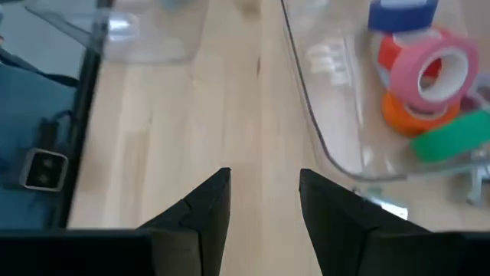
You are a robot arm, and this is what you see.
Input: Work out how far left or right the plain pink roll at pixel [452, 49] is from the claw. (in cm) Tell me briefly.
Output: 15.7 cm right, roughly.
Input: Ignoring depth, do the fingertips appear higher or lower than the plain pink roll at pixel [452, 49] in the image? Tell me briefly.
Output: In the image, the fingertips appear lower than the plain pink roll at pixel [452, 49].
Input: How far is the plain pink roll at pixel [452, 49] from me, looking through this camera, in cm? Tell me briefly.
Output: I'd estimate 19.7 cm.
